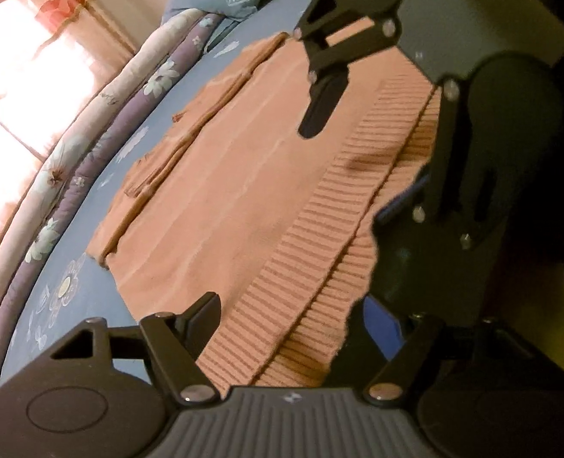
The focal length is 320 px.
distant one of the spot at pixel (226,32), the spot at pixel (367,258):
the spot at pixel (226,32)
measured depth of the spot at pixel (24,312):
30.4 in
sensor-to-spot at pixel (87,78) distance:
77.0 in
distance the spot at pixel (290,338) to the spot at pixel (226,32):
48.0 in
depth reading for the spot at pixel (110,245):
16.1 in
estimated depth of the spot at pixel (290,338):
6.8 in
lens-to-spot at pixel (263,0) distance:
40.7 in
